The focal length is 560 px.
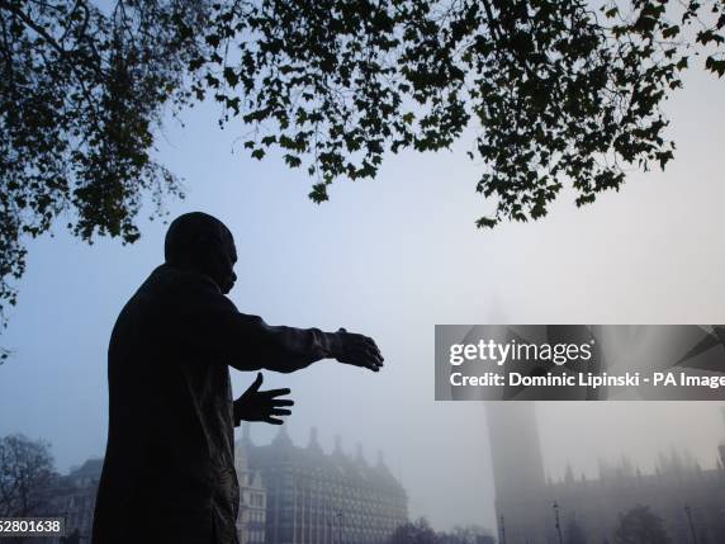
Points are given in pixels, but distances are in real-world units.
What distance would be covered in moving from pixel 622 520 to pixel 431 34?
69.1m

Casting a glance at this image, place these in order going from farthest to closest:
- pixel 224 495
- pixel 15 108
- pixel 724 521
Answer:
1. pixel 724 521
2. pixel 15 108
3. pixel 224 495

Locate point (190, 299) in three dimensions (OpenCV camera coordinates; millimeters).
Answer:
(-751, 122, 2445)

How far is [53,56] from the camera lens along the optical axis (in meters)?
12.4

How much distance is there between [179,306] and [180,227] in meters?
0.53

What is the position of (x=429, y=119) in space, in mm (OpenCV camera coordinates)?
(1193, -2727, 10011)

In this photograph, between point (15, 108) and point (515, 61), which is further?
point (15, 108)

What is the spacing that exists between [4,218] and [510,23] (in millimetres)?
11726

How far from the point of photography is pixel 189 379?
2.39 m

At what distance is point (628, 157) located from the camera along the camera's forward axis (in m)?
8.93

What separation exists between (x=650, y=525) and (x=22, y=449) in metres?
62.3

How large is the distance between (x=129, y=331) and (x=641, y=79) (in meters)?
8.56

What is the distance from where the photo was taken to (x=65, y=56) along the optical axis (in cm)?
1197

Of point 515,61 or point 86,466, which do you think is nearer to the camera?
point 515,61

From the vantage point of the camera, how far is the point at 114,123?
12.3 metres

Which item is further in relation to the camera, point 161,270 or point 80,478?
point 80,478

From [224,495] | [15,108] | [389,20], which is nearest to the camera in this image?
[224,495]

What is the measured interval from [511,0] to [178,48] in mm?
7893

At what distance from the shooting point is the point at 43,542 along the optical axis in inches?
2220

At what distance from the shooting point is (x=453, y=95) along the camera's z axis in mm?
10009

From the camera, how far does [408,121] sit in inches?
384

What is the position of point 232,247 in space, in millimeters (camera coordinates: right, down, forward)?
(-666, -123, 2862)

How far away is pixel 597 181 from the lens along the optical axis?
9522mm
